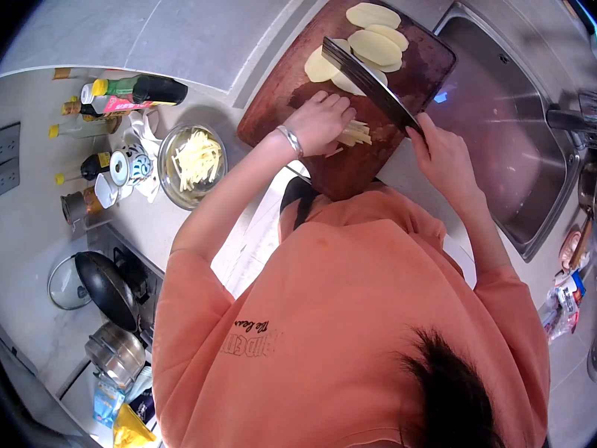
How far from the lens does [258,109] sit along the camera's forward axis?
0.38 m

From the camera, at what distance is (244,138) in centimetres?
40.9

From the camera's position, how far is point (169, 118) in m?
0.44

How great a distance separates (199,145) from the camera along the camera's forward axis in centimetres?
43.3

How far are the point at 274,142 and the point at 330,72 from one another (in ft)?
0.60

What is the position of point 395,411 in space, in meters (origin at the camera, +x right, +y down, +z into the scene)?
(0.068, 0.134, 0.112)

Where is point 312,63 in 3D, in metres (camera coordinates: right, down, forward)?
(0.022, -0.281, 0.330)

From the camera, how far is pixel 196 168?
0.46 meters

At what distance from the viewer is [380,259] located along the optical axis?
230 mm

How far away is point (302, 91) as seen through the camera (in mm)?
357

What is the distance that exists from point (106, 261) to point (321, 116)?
0.72 metres

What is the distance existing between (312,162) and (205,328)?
316 mm

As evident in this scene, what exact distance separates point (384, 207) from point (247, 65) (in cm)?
34.9

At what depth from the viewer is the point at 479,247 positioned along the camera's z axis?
23.8 cm

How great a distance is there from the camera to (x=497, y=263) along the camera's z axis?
225 millimetres

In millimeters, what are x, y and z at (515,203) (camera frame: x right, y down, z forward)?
(683, -72, 479)

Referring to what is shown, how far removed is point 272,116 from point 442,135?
11.34 inches
